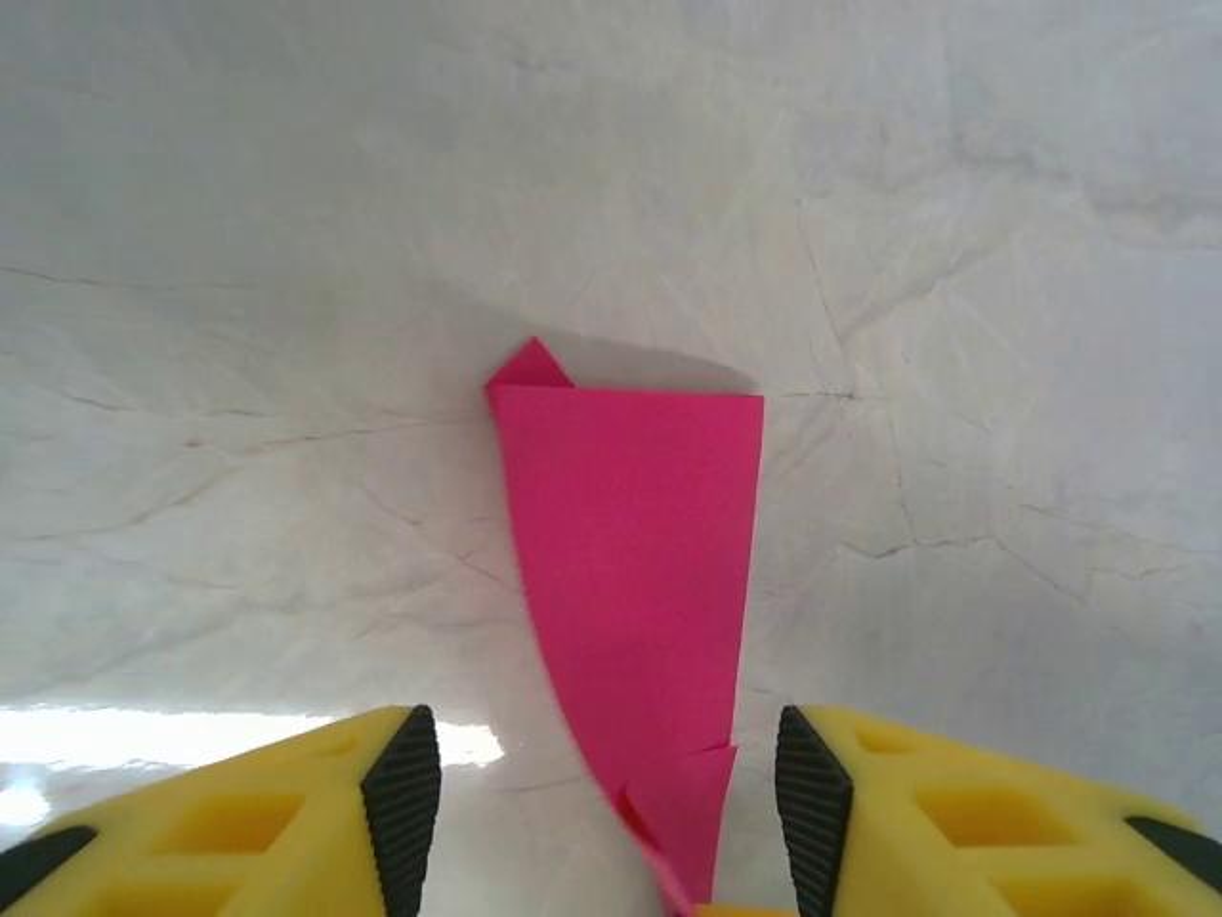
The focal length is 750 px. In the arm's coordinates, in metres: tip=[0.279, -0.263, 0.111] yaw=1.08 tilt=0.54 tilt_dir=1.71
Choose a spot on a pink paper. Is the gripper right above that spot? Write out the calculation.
Pink paper: at (631, 486)
Going straight down, the gripper lands at: (426, 557)
Offset right in the picture ~ 0.053 m
Offset up in the picture ~ 0.013 m
Picture right, in the arm's axes = (cos(yaw), sin(yaw)) = (cos(1.08), sin(1.08)) = (0.471, 0.882)
Picture up, in the arm's axes = (-sin(yaw), cos(yaw)) = (-0.882, 0.471)
Move = offset right * picture right + offset up * picture up = 0.053 * (0.471, 0.882) + 0.013 * (-0.882, 0.471) = (0.013, 0.053) m
New position = tip + move = (0.279, -0.263) + (0.013, 0.053) = (0.292, -0.210) m
Length of the move = sqrt(0.013**2 + 0.053**2) = 0.055 m
Lined up (within 0.02 m)? 0.055 >= 0.02, so no
